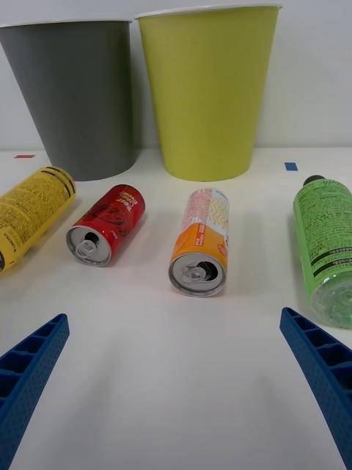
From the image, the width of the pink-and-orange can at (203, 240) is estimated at 1.9 in.
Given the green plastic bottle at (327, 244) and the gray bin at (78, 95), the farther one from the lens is the gray bin.
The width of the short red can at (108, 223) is 2.0 in.
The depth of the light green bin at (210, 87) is 15.1 in.
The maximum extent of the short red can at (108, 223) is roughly 4.4 in.
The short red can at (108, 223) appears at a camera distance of 12.0 in.
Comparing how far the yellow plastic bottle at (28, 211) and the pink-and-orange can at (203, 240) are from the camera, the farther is the yellow plastic bottle.
